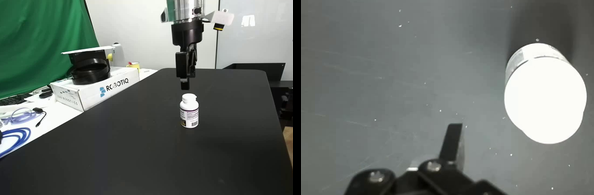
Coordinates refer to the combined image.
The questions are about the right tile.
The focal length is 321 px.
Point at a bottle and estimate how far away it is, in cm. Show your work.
Pixel: (545, 92)
Endpoints: (513, 123), (571, 65)
Size in pixels = √((571 − 513)² + (123 − 65)²) = 82 px
Real size ≈ 5.5 cm
Depth = focal length × real size ÷ size in pixels = 321 × 5.5 ÷ 82 = 21.5 cm
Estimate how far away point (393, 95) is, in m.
0.305
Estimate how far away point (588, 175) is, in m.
0.325
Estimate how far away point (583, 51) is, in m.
0.284
